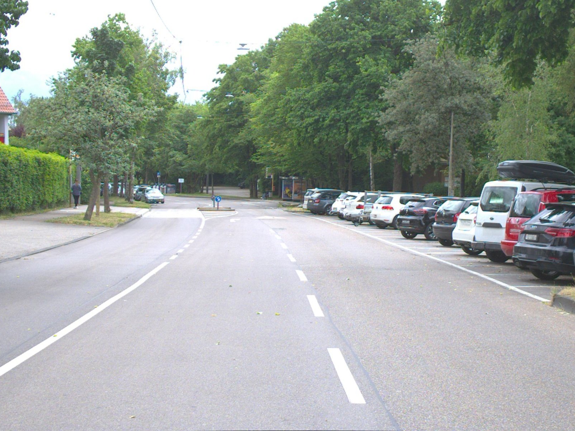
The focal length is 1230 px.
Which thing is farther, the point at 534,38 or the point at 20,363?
the point at 534,38

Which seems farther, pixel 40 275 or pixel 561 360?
pixel 40 275

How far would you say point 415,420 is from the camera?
8.06 meters

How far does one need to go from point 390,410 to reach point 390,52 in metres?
63.5

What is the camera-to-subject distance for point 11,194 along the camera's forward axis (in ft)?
166

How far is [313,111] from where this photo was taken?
72.1 metres

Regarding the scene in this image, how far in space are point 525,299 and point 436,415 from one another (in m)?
9.31

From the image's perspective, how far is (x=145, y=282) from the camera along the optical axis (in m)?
19.7

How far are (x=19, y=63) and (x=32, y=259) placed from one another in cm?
437

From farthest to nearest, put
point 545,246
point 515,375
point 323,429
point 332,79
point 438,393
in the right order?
point 332,79
point 545,246
point 515,375
point 438,393
point 323,429

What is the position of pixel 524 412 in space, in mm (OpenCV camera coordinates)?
(1626, 1339, 8436)

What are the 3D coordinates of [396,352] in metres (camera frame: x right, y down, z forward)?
(1.01, 1.26, 11.40)

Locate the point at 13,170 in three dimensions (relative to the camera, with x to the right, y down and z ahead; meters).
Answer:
(-11.11, -1.79, 49.86)

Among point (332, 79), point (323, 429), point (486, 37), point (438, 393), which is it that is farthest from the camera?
point (332, 79)

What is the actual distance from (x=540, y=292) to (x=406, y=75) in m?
50.9

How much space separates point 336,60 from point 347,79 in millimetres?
3581

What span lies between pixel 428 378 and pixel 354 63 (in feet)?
205

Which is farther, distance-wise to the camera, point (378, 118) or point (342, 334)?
point (378, 118)

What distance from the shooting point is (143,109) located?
2138 inches

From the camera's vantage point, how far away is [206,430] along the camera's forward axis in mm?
7729

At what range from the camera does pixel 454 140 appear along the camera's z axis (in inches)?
2366

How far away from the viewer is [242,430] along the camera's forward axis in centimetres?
772

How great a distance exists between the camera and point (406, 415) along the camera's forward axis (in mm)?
8211
